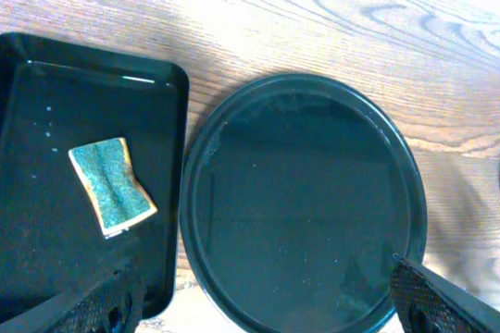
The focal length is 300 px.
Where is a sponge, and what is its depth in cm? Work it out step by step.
Position in the image: (124, 206)
Endpoints: (95, 142), (131, 225)
Span in the image = sqrt((131 - 95)**2 + (225 - 142)**2) = 90 px
Physical span ~ 9.1 cm
Distance from the camera = focal length * physical span / span in the image = 300 * 9.1 / 90 = 30.3 cm
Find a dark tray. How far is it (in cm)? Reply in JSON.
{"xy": [38, 244], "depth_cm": 29.2}
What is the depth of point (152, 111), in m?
0.357
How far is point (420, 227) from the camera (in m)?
0.449
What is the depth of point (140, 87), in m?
0.357
